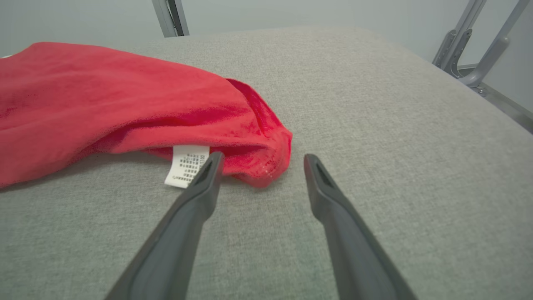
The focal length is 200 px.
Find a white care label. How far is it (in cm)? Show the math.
Location: (185, 165)
Edge pixels: (181, 188), (192, 145)
Size in pixels = √((192 - 181)² + (188 - 145)²) = 44 px
Physical size ≈ 2.8 cm
Distance = focal length × physical size / size in pixels = 200 × 2.8 / 44 = 12.7 cm
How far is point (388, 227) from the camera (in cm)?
11.9
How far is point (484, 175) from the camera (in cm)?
14.2
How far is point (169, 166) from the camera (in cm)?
14.4
